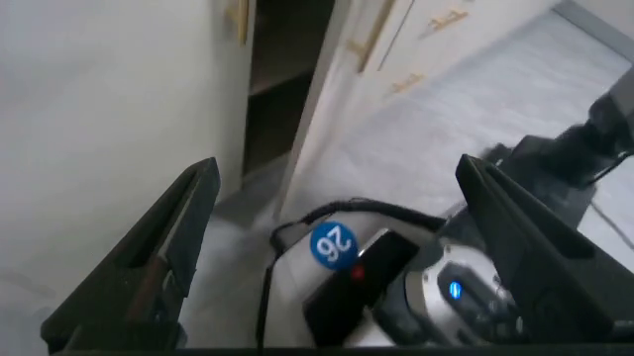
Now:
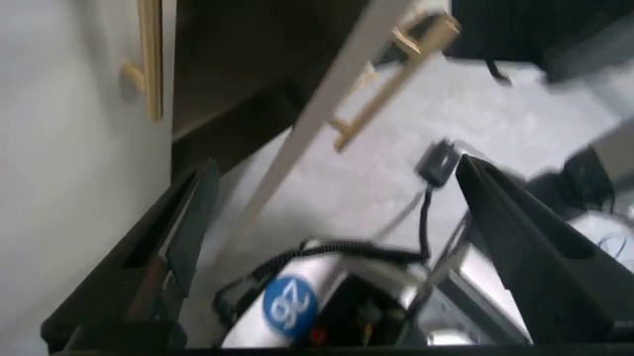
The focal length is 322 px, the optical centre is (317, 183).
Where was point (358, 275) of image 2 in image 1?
[395, 232]
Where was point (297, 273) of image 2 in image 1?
[341, 222]
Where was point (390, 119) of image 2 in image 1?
[443, 124]
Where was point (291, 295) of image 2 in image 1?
[335, 237]
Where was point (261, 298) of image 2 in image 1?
[308, 236]
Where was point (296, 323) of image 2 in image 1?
[338, 258]
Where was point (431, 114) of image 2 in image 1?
[486, 121]
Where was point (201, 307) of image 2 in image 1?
[261, 262]
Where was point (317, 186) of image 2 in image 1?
[368, 176]
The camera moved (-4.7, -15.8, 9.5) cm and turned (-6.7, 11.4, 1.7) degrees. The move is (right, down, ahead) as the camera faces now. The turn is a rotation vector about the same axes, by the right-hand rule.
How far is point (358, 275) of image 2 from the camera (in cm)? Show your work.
Match in image 1: (395, 232)
Lens distortion: small
Without the rotation = (395, 232) rotated by (6.7, -11.4, -1.7) degrees = (330, 192)
Shift in y = 192 - 275 = -83 px
Pixels from centre = 192 - 183 = 9 px
Depth = (focal length * move down - pixels from centre * move ahead) / shift = (322 * (-15.8) - 9 * 9.5) / (-83) = (-5087.6 - 85.5) / (-83) = -5173.1 / (-83) = 62.3 cm
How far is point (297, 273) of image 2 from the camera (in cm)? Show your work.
Match in image 1: (341, 222)
Lens distortion: small
Without the rotation = (341, 222) rotated by (6.7, -11.4, -1.7) degrees = (277, 184)
Shift in y = 184 - 273 = -89 px
Pixels from centre = 184 - 183 = 1 px
Depth = (focal length * move down - pixels from centre * move ahead) / shift = (322 * (-15.8) - 1 * 9.5) / (-89) = (-5087.6 - 9.5) / (-89) = -5097.1 / (-89) = 57.3 cm
